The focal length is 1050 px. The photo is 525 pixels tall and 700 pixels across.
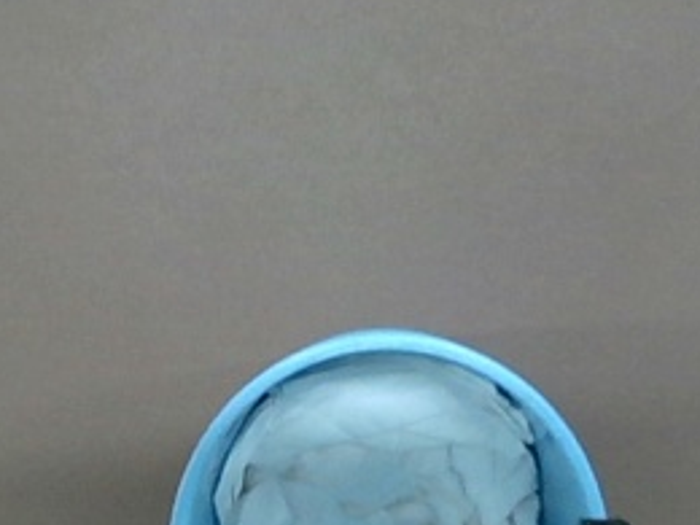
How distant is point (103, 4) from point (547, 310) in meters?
0.15

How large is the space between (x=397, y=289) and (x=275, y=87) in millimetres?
65

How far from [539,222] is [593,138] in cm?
2.8

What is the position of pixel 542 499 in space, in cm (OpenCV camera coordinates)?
(4.0, 4.9, 22.6)

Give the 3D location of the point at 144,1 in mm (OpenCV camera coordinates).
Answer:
(-58, -74, 290)

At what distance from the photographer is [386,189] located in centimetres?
29.0

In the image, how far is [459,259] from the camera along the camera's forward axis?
0.950ft

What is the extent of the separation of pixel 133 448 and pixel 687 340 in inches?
6.08

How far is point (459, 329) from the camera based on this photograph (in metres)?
0.29

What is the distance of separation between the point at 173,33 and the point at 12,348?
0.323ft

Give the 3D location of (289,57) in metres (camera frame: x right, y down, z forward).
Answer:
(-0.017, -0.058, 0.289)

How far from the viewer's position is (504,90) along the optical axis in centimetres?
28.9

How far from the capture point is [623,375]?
0.951ft

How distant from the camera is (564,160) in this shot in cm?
28.9

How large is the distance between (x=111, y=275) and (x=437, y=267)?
0.296 feet

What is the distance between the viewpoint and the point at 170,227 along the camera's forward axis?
0.953 ft

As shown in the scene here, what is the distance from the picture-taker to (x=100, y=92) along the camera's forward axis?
0.952 feet

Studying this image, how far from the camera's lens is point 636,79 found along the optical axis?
0.946ft
